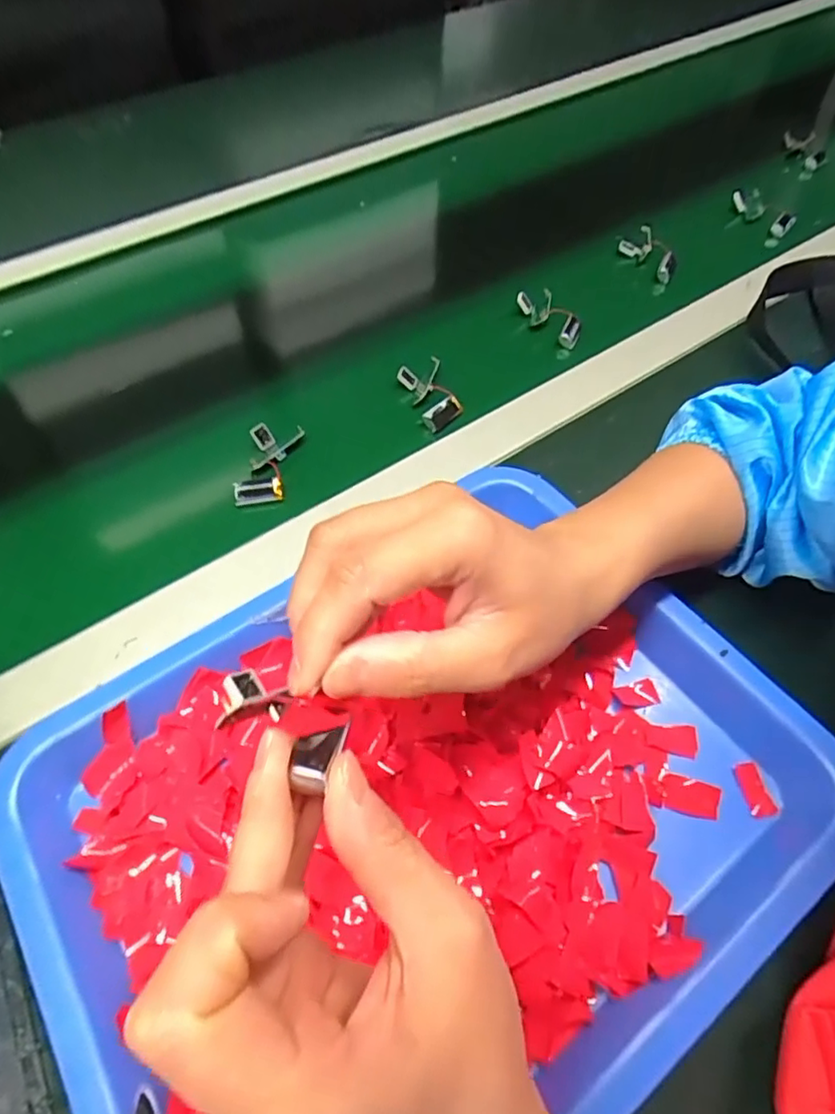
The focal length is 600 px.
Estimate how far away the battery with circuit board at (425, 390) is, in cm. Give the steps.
Edges: (403, 365), (436, 433)
Actual size ≈ 5.8 cm
Size in the image = √((436 - 403)² + (433 - 365)²) = 76 px
Distance = focal length · actual size / size in the image = 600 · 5.8 / 76 = 45.8 cm
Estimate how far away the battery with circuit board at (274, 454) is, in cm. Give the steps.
Edges: (264, 423), (238, 508)
Actual size ≈ 6.1 cm
Size in the image = √((264 - 238)² + (508 - 423)²) = 89 px
Distance = focal length · actual size / size in the image = 600 · 6.1 / 89 = 41.1 cm
